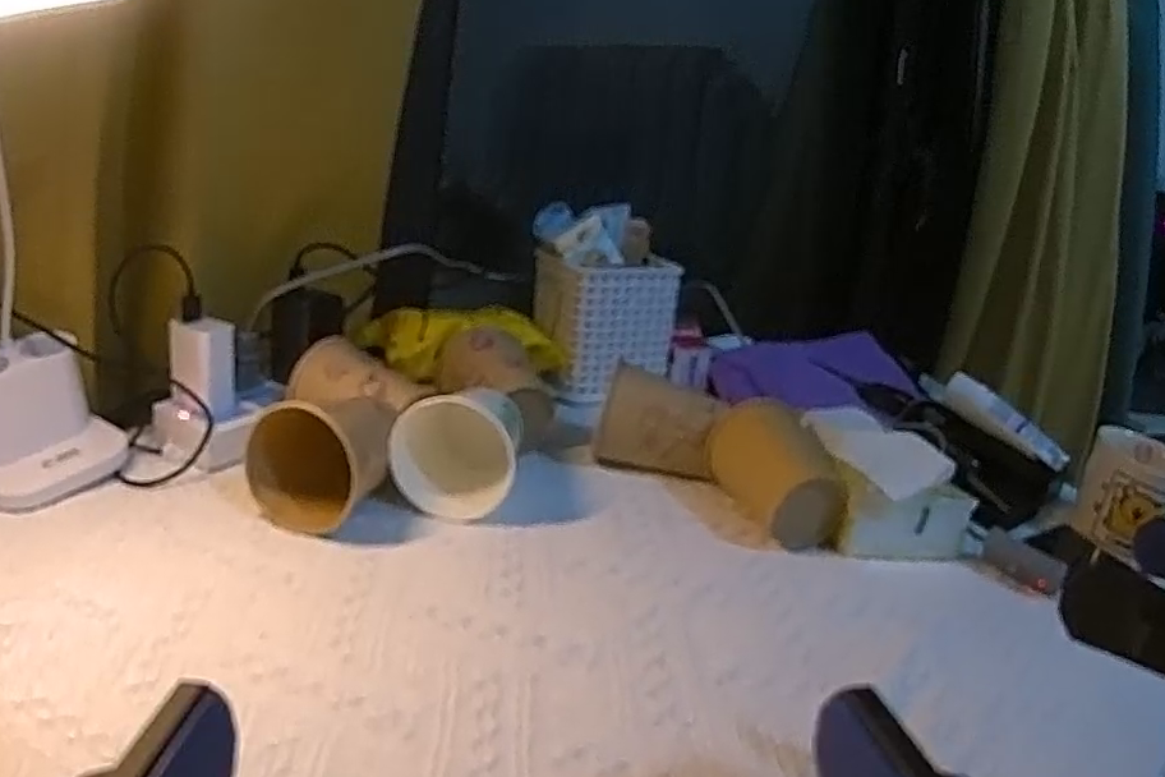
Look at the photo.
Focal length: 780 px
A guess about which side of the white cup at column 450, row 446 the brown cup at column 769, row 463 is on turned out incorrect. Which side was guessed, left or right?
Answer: Left
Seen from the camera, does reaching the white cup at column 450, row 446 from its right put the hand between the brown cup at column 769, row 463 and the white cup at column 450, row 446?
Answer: Yes
